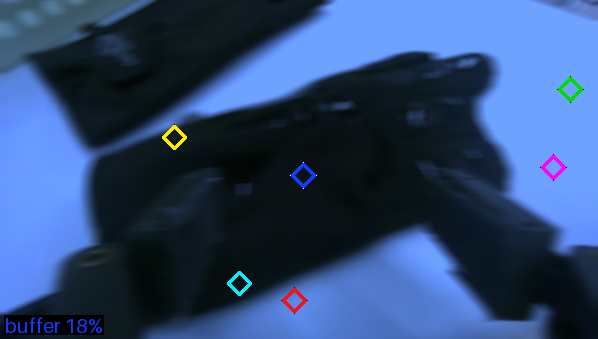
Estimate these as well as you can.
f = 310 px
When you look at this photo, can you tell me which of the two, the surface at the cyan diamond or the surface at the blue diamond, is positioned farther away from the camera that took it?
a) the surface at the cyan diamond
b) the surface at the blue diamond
b)
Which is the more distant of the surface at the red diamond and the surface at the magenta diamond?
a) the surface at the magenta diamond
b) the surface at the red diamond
a)
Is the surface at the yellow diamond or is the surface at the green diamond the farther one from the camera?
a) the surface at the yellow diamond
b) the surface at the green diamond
b)
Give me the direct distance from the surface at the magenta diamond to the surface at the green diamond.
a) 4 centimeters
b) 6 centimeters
b)
